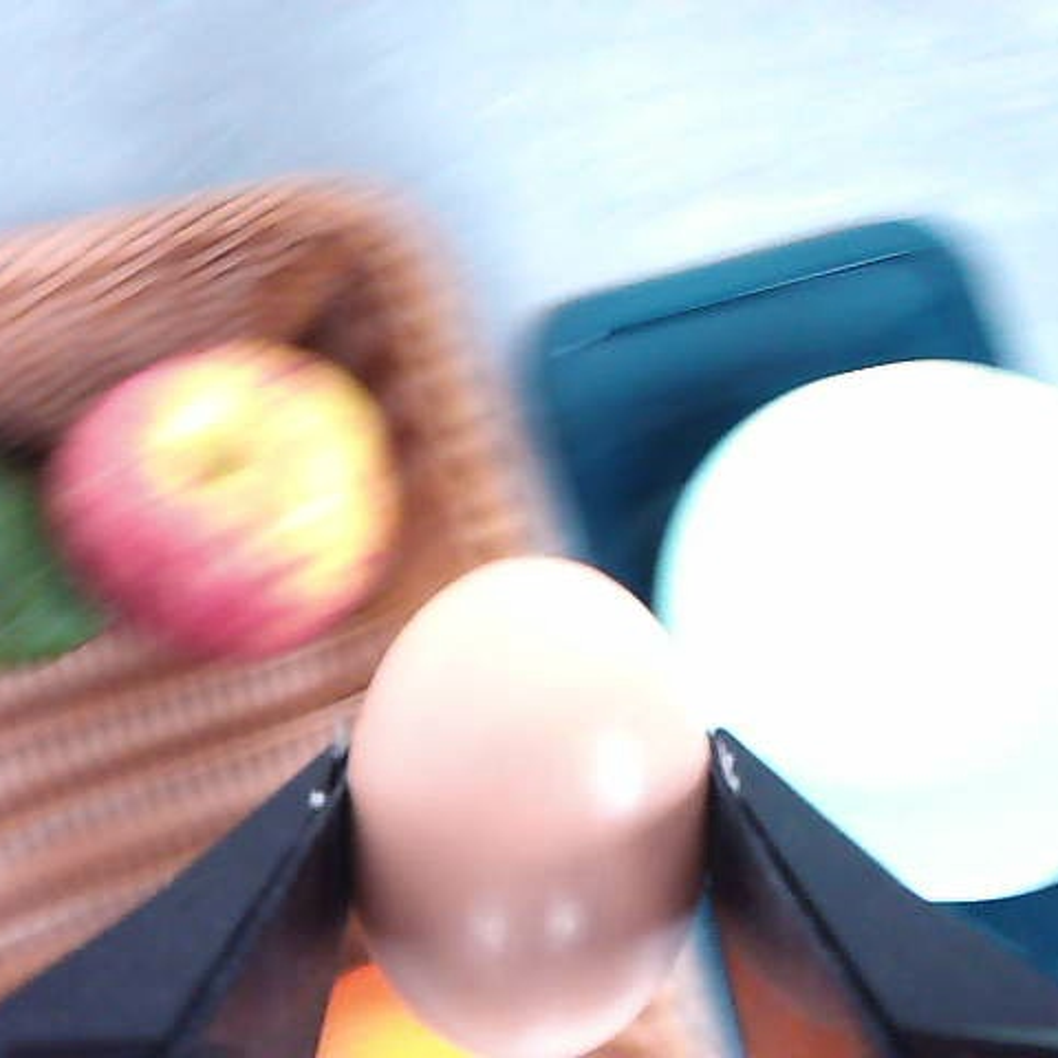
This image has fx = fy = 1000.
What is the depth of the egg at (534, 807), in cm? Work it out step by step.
True size ≈ 3.8 cm
Endpoints: (353, 807), (704, 807)
Size in the image = 704 - 353 = 351 px
Distance from the camera = focal length · true size / size in the image = 1000 · 3.8 / 351 = 10.8 cm
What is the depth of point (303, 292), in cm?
26.6
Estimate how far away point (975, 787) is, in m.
0.285
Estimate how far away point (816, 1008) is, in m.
0.082
